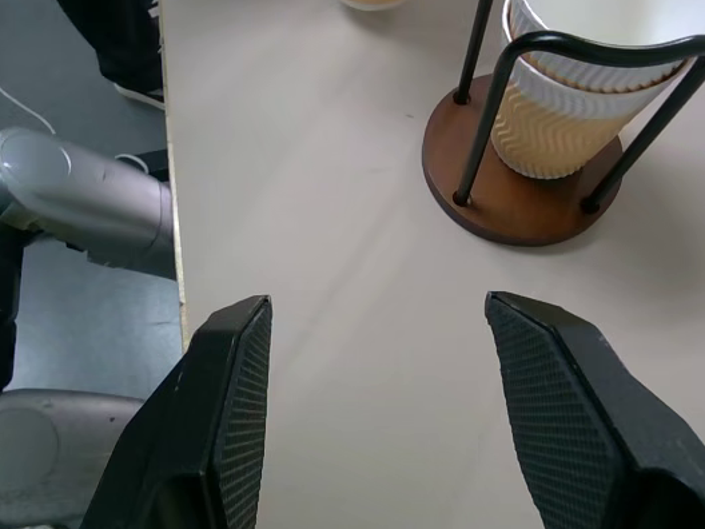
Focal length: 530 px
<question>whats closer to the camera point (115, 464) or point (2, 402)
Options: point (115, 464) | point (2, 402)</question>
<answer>point (115, 464)</answer>
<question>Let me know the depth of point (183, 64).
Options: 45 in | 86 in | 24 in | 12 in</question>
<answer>12 in</answer>
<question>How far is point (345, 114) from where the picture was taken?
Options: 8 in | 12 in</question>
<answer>12 in</answer>
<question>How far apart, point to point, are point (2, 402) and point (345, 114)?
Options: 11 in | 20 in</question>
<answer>11 in</answer>
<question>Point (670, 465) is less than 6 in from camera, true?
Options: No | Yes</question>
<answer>Yes</answer>
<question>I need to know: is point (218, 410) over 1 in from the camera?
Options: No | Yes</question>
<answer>Yes</answer>
